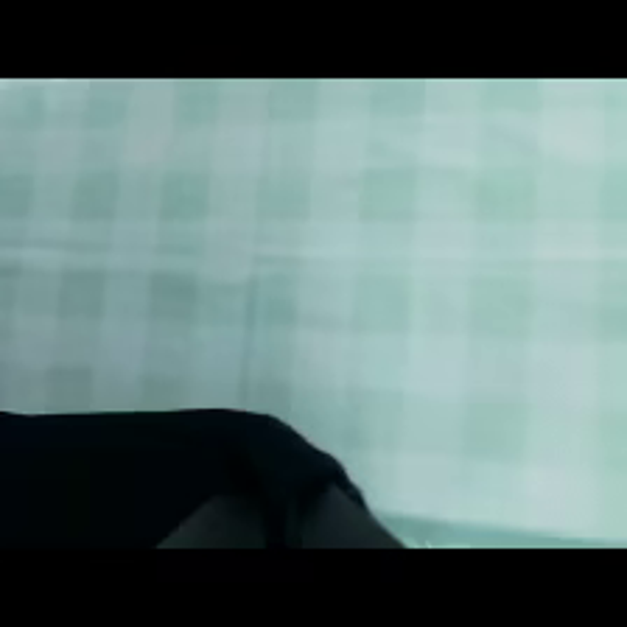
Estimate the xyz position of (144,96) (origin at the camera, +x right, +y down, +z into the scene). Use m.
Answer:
(-0.104, -0.205, 0.523)

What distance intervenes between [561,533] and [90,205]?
0.409 meters

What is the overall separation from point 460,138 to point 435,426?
7.99 inches

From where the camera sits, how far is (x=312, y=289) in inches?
18.25

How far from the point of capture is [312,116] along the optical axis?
482 mm

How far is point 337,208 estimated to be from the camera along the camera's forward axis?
466mm

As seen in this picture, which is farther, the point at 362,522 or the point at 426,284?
the point at 426,284

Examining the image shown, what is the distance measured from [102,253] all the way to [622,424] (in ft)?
1.261

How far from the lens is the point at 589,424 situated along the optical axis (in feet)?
1.320

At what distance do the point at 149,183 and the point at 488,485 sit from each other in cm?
33.3

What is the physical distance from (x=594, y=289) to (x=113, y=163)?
1.204 ft

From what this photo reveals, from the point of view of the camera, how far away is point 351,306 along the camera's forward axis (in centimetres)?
45.5

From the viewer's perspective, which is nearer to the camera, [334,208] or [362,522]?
[362,522]

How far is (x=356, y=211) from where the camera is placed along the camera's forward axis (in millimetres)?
463

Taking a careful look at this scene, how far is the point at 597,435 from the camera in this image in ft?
1.312

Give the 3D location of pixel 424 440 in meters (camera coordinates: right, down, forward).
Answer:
(0.102, 0.062, 0.431)

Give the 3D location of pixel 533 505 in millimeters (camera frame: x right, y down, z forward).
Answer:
(164, 99, 405)

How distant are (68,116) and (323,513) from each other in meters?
0.482

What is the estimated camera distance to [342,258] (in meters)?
0.459

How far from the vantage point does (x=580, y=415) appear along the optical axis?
0.405 meters
